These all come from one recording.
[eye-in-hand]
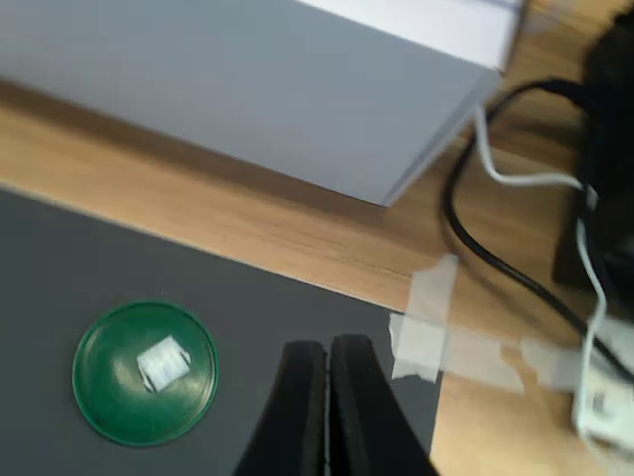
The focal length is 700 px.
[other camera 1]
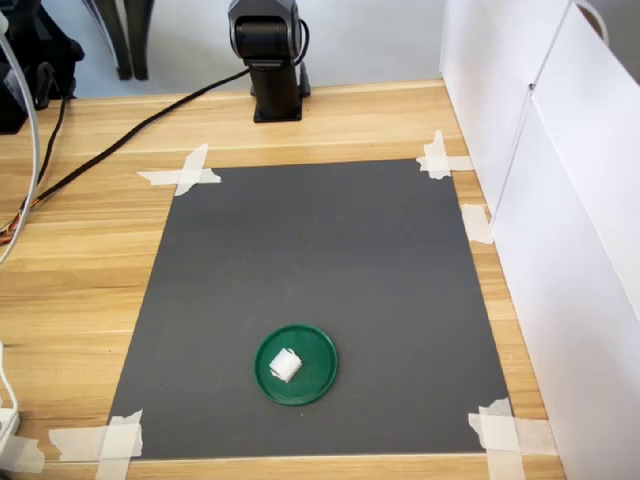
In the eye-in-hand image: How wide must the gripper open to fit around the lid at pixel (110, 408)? 8.9 cm.
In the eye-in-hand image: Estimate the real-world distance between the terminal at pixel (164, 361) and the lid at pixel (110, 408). 4.2 cm.
